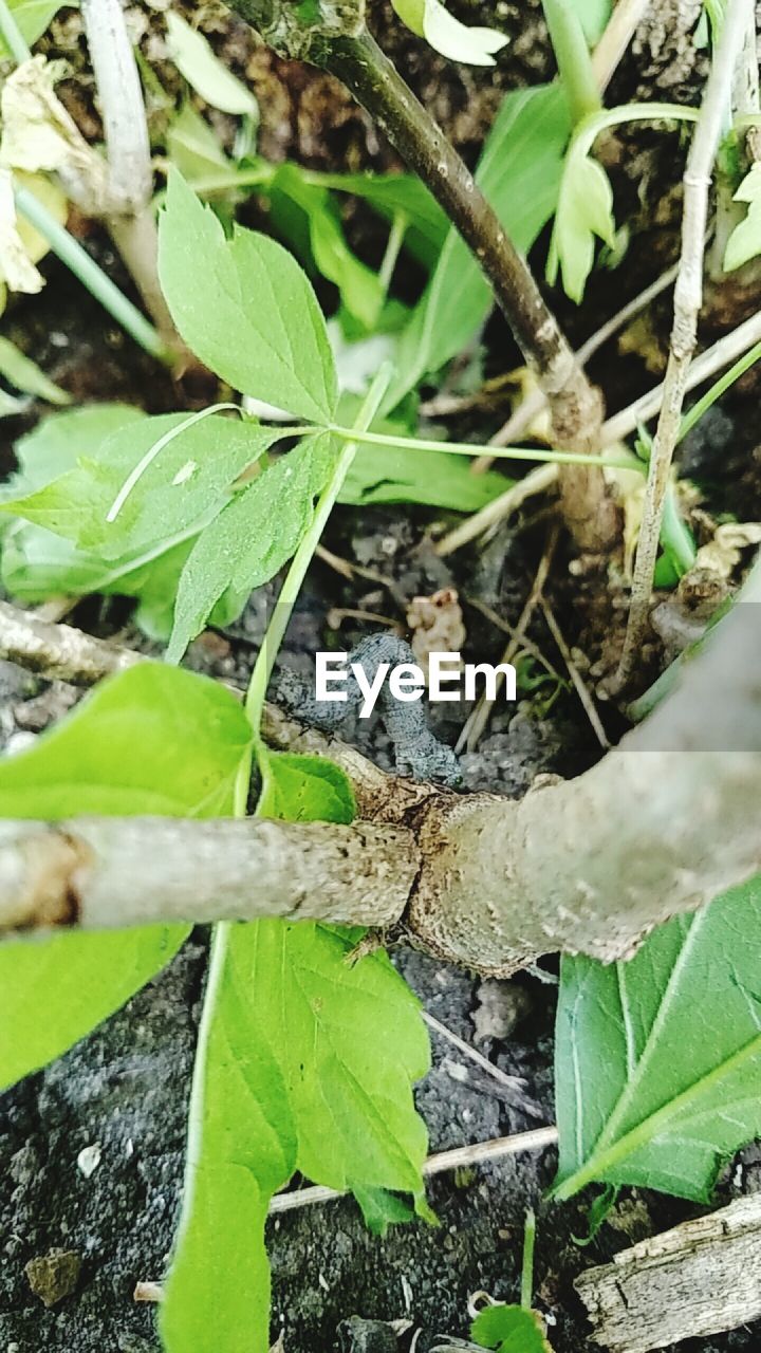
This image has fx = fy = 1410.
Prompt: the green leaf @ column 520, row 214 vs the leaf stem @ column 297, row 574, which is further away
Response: green leaf

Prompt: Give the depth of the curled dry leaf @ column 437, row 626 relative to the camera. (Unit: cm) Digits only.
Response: 30.4

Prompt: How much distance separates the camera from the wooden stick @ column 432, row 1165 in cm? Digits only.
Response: 27.7

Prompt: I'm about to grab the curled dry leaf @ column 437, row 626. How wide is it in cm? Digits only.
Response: 1.3

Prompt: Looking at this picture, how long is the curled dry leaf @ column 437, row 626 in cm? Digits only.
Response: 1.8

